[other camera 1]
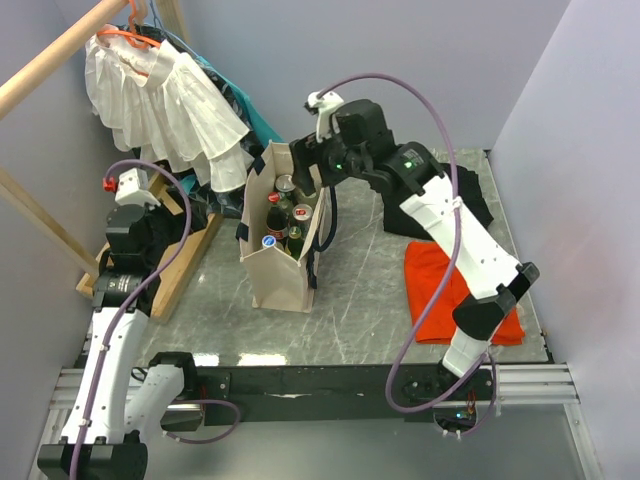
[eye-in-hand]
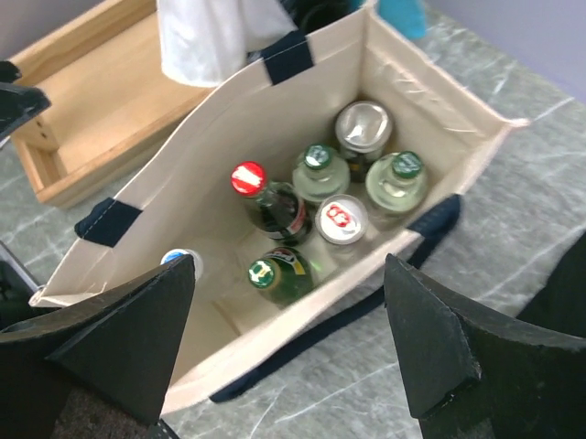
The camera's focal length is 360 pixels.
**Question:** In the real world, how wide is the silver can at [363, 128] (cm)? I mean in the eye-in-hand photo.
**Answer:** approximately 5 centimetres

